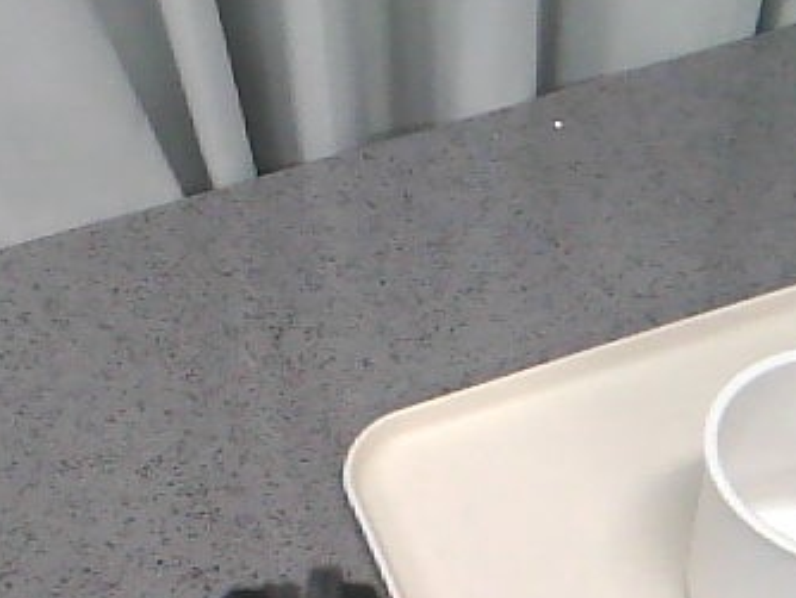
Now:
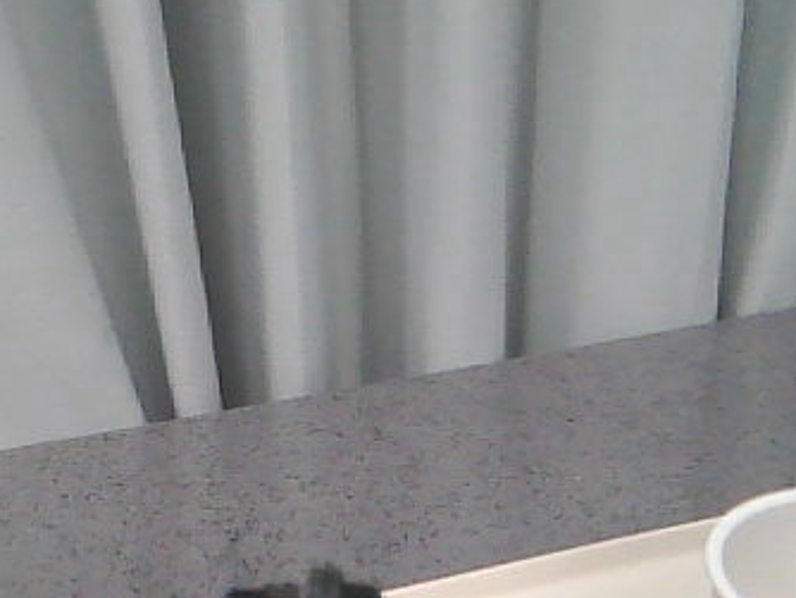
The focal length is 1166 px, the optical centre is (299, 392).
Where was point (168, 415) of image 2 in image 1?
[203, 186]
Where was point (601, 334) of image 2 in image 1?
[635, 54]
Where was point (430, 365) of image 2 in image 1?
[460, 106]
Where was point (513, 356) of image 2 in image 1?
[545, 91]
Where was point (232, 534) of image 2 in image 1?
[276, 330]
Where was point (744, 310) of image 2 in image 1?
[787, 19]
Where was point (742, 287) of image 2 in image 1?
out of view
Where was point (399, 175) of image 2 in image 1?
out of view
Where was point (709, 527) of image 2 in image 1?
[721, 316]
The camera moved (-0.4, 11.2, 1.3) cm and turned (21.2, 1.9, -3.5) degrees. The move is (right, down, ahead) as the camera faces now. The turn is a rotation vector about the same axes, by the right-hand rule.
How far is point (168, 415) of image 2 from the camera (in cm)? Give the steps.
Same point in image 1: (203, 186)
Lens distortion: small
Corrected for the turn = (203, 186) rotated by (-21.2, -1.9, 3.5) degrees = (163, 615)
Parallax in y = 615 − 415 = 200 px
Pixels from centre = 615 − 392 = 223 px
Depth = (focal length × move down − pixels from centre × move ahead) ÷ parallax = (1166 × 11.2 − 223 × 1.3) ÷ 200 = (13059.2 − 289.9) ÷ 200 = 12769.3 ÷ 200 = 63.8 cm
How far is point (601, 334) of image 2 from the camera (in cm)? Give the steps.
Same point in image 1: (635, 54)
Lens distortion: small
Corrected for the turn = (635, 54) rotated by (-21.2, -1.9, 3.5) degrees = (589, 514)
Parallax in y = 514 − 334 = 180 px
Pixels from centre = 514 − 392 = 122 px
Depth = (focal length × move down − pixels from centre × move ahead) ÷ parallax = (1166 × 11.2 − 122 × 1.3) ÷ 180 = (13059.2 − 158.6) ÷ 180 = 12900.6 ÷ 180 = 71.7 cm
